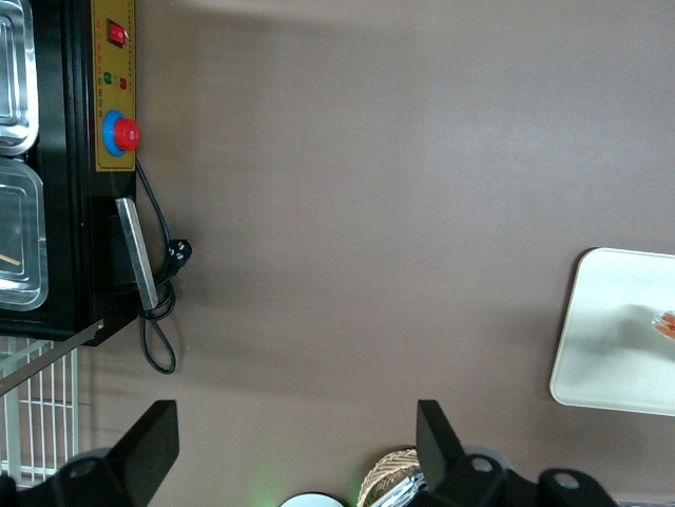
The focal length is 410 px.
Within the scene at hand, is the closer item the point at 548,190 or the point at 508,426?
the point at 548,190

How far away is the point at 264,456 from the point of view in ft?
2.242

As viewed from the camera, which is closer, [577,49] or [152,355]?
[577,49]

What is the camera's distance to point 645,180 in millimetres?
567

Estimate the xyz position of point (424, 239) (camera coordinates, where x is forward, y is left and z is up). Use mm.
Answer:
(595, -122, 29)

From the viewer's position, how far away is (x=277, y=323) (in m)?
0.633

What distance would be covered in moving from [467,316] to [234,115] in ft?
1.464

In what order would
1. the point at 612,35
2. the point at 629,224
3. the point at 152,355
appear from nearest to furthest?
the point at 612,35, the point at 629,224, the point at 152,355

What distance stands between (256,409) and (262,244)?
27.4cm

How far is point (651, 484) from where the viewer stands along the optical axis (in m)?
0.667

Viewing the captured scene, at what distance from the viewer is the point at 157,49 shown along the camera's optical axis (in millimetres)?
549

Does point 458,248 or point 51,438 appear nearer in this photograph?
point 458,248

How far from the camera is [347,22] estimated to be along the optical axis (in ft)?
1.765

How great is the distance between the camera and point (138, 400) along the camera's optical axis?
68.5 centimetres

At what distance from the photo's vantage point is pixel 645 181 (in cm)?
56.8

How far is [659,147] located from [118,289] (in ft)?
2.479

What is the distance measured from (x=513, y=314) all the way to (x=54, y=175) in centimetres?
62.1

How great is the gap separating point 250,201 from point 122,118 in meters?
0.188

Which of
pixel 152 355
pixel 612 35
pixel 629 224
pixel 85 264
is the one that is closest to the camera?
pixel 85 264

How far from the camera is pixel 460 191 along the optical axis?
22.79 inches

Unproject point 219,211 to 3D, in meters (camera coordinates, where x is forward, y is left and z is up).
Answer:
(0.596, 0.176, 0.069)

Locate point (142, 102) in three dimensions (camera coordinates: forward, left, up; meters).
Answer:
(0.563, 0.273, 0.216)

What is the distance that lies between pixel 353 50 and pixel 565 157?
1.071 ft
